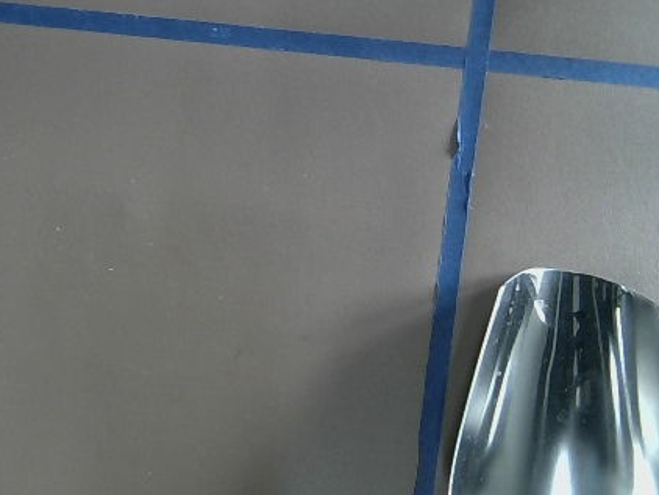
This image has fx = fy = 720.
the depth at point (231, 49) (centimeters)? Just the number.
34.1
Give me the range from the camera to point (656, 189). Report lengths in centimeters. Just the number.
34.2
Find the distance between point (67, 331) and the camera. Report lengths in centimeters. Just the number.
33.4
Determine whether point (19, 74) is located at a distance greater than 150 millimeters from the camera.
Yes.
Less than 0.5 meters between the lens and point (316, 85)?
Yes.
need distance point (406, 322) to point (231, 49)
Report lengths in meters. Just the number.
0.152
